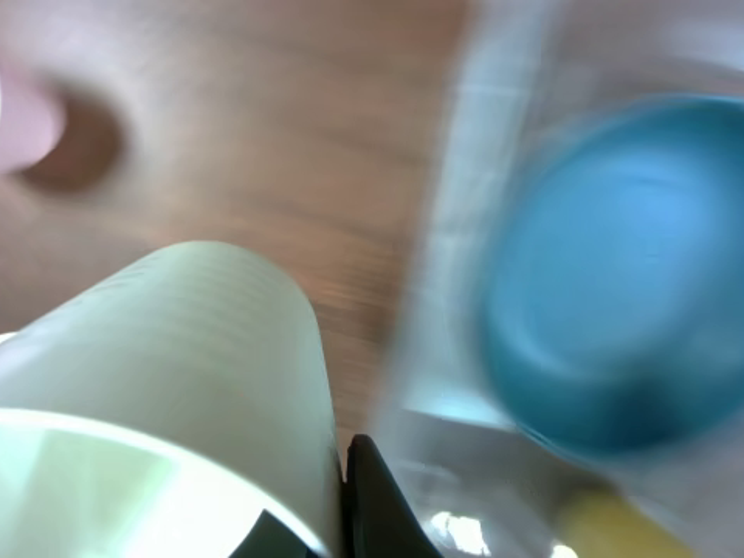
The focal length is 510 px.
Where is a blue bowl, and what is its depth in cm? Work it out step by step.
Pixel: (657, 270)
Endpoints: (653, 101), (653, 445)
Size in pixels = 445 - 101 = 344 px
Actual size ~ 19.6 cm
Depth = focal length * actual size / size in pixels = 510 * 19.6 / 344 = 29.1 cm
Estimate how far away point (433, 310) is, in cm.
32.6
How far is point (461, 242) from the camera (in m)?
0.32
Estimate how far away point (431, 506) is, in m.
0.35
